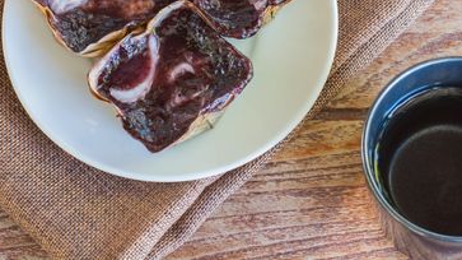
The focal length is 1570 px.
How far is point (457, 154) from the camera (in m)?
0.764
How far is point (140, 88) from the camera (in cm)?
76.7
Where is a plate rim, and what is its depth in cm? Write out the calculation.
Position in the image: (222, 166)
Endpoints: (13, 87), (336, 8)
Size in pixels = sqrt((336 - 13)**2 + (87 - 8)**2) = 333 px
Real size ~ 16.3 cm
Distance = focal length * real size / size in pixels = 1570 * 16.3 / 333 = 76.8 cm
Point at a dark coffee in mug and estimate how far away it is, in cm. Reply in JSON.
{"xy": [455, 162], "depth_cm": 76.3}
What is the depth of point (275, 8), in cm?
77.7
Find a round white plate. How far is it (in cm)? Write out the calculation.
Position in the image: (270, 50)
Endpoints: (8, 70), (336, 12)
Size in pixels = sqrt((336 - 8)**2 + (70 - 12)**2) = 333 px
Real size ~ 16.7 cm
Distance = focal length * real size / size in pixels = 1570 * 16.7 / 333 = 78.7 cm
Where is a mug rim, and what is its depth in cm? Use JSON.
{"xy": [429, 232], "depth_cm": 70.2}
